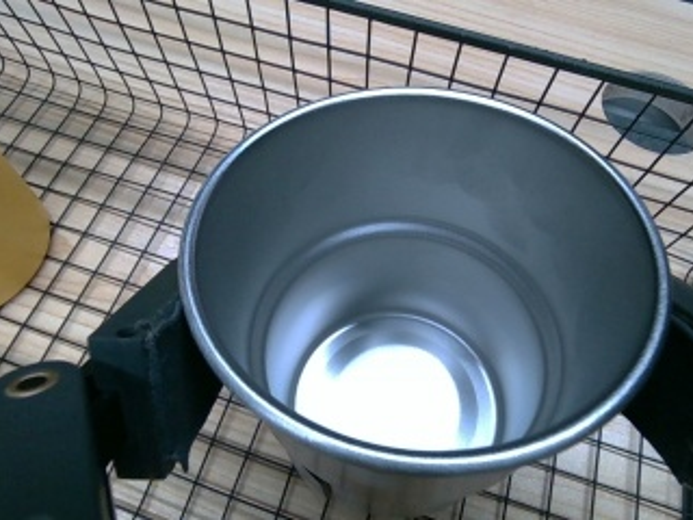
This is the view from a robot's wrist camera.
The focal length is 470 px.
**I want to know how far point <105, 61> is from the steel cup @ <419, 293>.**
~19.0 cm

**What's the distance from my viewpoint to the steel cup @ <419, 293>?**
~12.3 cm

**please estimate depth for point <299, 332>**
~11.7 cm

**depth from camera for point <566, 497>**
~14.1 cm

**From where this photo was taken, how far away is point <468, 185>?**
~9.6 cm

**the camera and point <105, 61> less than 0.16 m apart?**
no

